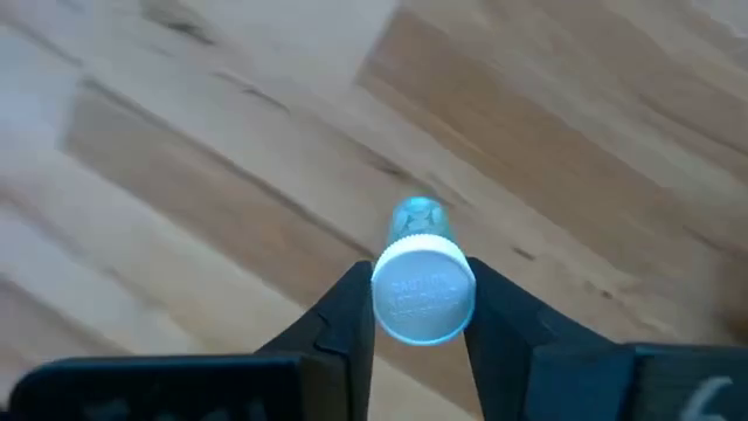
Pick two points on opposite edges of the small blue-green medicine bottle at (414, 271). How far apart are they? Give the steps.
Physical size ≈ 2.3 cm
Endpoints: (373, 271), (472, 271)
Size in the image = 472 − 373 = 99 px
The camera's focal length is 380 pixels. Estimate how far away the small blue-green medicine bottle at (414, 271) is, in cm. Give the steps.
Distance from the camera = focal length × physical size ÷ size in the image = 380 × 2.3 ÷ 99 = 8.8 cm
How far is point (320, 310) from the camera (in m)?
0.074
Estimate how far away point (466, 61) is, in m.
0.140
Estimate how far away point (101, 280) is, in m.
0.194
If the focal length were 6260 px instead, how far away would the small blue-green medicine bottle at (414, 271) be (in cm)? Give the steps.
Distance from the camera = focal length × physical size ÷ size in the image = 6260 × 2.3 ÷ 99 = 145.4 cm
